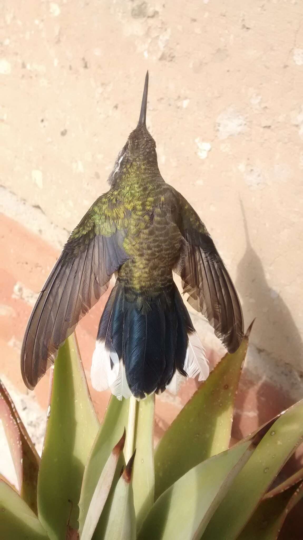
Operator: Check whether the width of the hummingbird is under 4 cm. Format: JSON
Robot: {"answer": false}
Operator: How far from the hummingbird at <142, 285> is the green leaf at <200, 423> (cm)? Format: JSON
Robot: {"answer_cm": 7.5}
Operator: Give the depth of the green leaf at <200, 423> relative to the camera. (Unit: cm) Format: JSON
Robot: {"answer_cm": 26.7}
